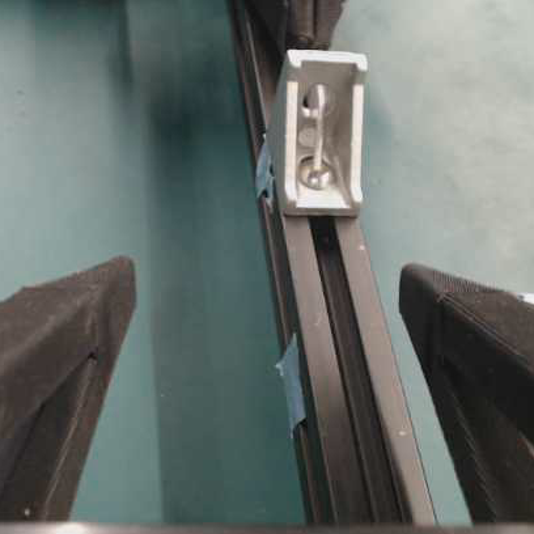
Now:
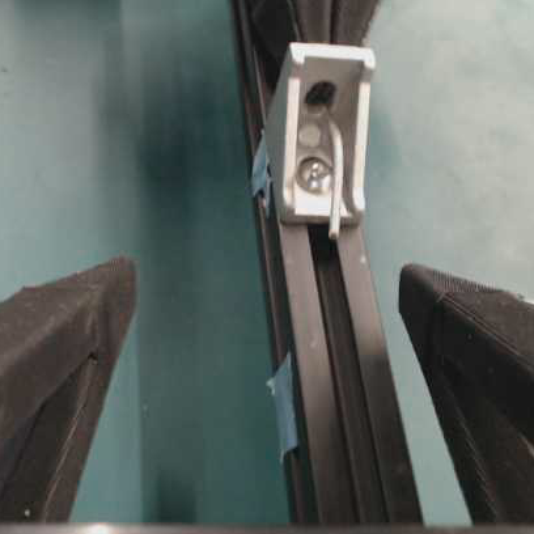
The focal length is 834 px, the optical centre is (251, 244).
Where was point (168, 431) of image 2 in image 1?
[183, 417]
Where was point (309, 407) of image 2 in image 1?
[315, 380]
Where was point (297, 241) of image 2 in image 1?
[299, 231]
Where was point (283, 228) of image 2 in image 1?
[285, 220]
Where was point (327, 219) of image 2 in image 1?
[327, 211]
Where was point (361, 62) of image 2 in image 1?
[354, 65]
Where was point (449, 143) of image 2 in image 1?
[444, 150]
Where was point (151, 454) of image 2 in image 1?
[167, 439]
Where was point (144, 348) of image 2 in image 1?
[158, 342]
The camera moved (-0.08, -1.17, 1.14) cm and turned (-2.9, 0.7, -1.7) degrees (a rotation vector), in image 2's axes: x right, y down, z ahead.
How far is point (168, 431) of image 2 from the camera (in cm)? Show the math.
In image 1: (183, 417)
Lens distortion: small
Without the rotation = (183, 417) rotated by (2.9, -0.7, 1.7) degrees = (169, 371)
Shift in y = 371 - 431 = -60 px
Pixels from centre = 371 - 244 = 127 px
Depth = (focal length * move down - pixels from centre * move ahead) / shift = (834 * (-1.17) - 127 * 1.14) / (-60) = (-975.78 - 144.78) / (-60) = -1120.56 / (-60) = 18.7 cm
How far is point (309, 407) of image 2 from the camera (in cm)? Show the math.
In image 1: (315, 380)
Lens distortion: small
Without the rotation = (315, 380) rotated by (2.9, -0.7, 1.7) degrees = (301, 339)
Shift in y = 339 - 407 = -68 px
Pixels from centre = 339 - 244 = 95 px
Depth = (focal length * move down - pixels from centre * move ahead) / shift = (834 * (-1.17) - 95 * 1.14) / (-68) = (-975.78 - 108.3) / (-68) = -1084.08 / (-68) = 15.9 cm
